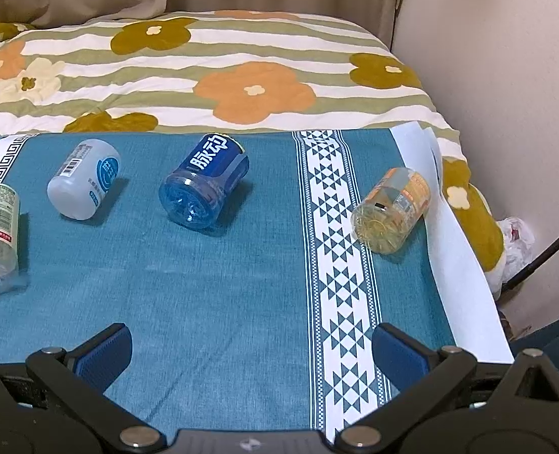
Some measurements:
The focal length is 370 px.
Determine whether the spot at (478, 34) or the spot at (177, 25) is closer to the camera.
[A] the spot at (478, 34) [B] the spot at (177, 25)
Answer:
A
Determine whether the spot at (53, 31) or the spot at (265, 385) is closer to the camera.
[A] the spot at (53, 31) [B] the spot at (265, 385)
Answer:
B
Determine whether the spot at (551, 351) or the spot at (445, 127) is closer to the camera.
[A] the spot at (445, 127) [B] the spot at (551, 351)
Answer:
B
For this image, is the spot at (104, 438) less than 80 millimeters away from the camera?
[A] Yes [B] No
Answer:
A
